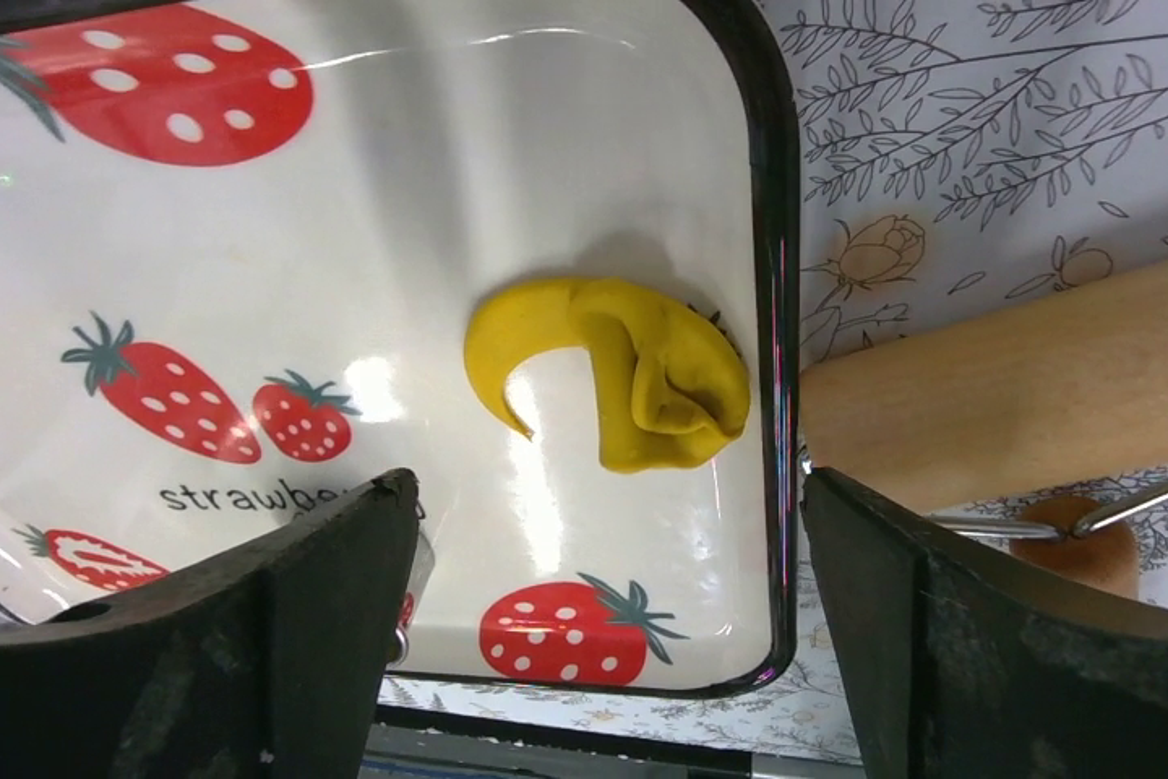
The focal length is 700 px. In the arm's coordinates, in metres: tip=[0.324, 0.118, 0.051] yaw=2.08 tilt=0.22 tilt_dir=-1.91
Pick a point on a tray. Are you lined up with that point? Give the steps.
Tray: pixel (240, 187)
Spot straight below the gripper: (626, 401)
Error right in the picture ≈ -0.098 m
Error up in the picture ≈ 0.041 m
Picture right, in the arm's axes = (cos(yaw), sin(yaw)) = (cos(2.08), sin(2.08)) = (-0.487, 0.873)
Picture up, in the arm's axes = (-sin(yaw), cos(yaw)) = (-0.873, -0.487)
Move = error right × picture right + error up × picture up = -0.098 × (-0.487, 0.873) + 0.041 × (-0.873, -0.487) = (0.012, -0.106) m
New position = tip + move = (0.324, 0.118) + (0.012, -0.106) = (0.336, 0.012) m
Length of the move = √(0.012² + (-0.106)²) = 0.107 m
Lined up (within 0.02 m)? 0.107 ≥ 0.02, so no
